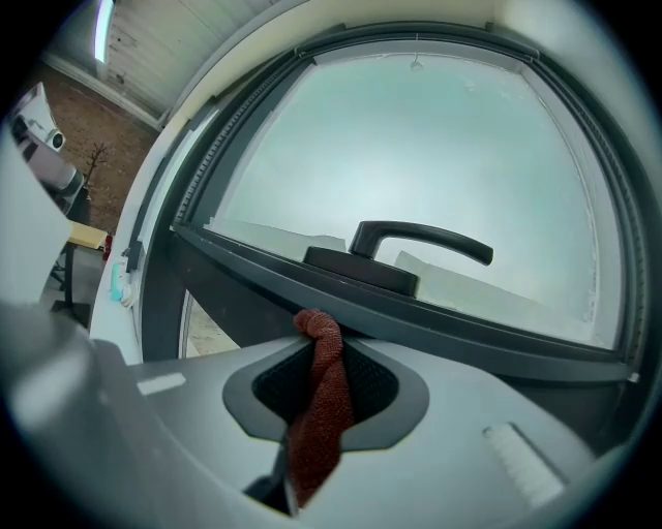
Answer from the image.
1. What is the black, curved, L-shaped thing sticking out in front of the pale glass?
A window handle
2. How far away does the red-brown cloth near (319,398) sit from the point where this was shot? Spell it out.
Three inches
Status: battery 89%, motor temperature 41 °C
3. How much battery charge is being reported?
89%
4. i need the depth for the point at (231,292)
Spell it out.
Six inches
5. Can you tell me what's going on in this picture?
A twisted reddish-brown cloth is held by a gripper in front of a dark-framed window with a black handle, with part of a room visible off to the left.
